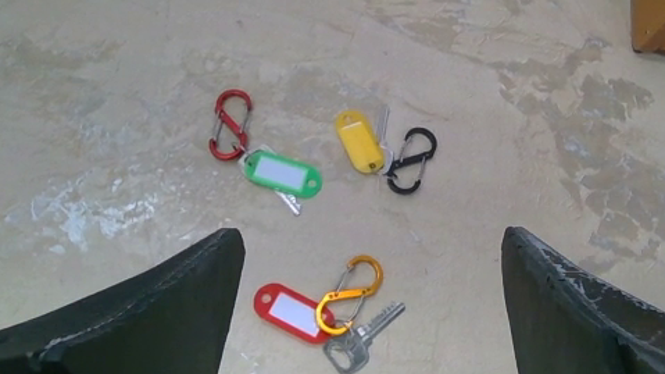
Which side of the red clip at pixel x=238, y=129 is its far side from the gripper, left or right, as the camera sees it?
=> left
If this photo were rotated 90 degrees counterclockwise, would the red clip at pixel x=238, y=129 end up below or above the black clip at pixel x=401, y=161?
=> below
